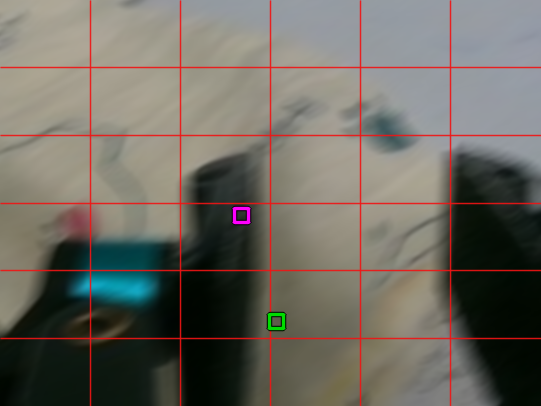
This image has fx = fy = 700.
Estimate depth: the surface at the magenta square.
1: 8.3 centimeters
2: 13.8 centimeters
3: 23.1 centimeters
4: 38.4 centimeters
1
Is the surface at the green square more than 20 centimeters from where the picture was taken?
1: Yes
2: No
2
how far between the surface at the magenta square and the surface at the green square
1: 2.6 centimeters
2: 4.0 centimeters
2
